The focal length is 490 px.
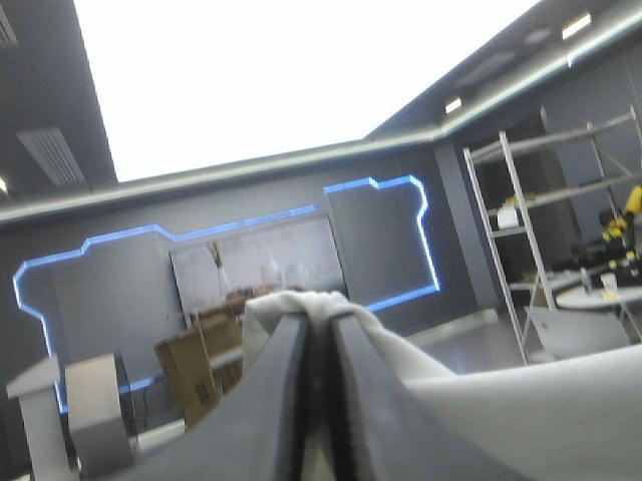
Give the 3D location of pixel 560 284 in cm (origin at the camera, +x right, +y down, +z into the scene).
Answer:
(179.9, 50.6, 370.4)

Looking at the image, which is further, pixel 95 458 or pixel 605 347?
pixel 95 458

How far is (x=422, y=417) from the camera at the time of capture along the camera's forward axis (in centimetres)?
7.4

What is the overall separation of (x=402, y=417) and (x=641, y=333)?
3.82 m

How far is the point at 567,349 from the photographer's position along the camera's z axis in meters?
3.10

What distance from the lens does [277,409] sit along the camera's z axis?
0.07 metres

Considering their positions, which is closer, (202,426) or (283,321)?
(202,426)

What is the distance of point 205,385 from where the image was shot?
4.29 metres

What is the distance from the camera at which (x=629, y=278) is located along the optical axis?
10.542 feet

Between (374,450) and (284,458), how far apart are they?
0.01 m

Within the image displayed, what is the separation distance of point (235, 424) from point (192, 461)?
10mm

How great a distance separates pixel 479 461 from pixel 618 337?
3.34 meters

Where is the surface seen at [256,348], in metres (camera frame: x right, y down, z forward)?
(-0.016, 0.035, 0.132)

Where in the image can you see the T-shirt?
[522, 411]

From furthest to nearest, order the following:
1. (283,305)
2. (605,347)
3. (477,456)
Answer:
(605,347) > (283,305) > (477,456)

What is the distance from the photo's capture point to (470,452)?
6.4 cm

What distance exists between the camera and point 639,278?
3165 millimetres

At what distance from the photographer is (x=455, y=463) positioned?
0.06 metres
